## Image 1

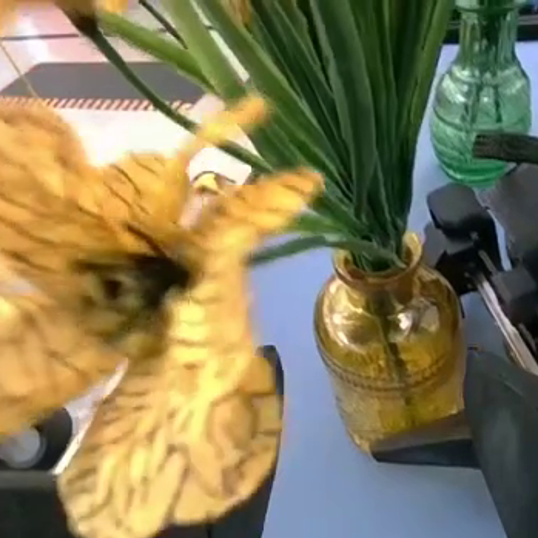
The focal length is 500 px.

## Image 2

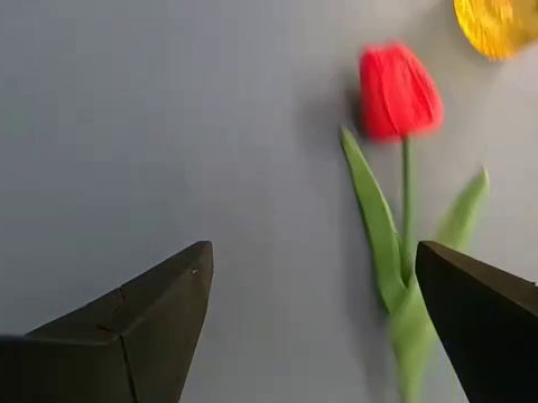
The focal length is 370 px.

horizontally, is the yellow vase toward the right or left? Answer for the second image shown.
Right
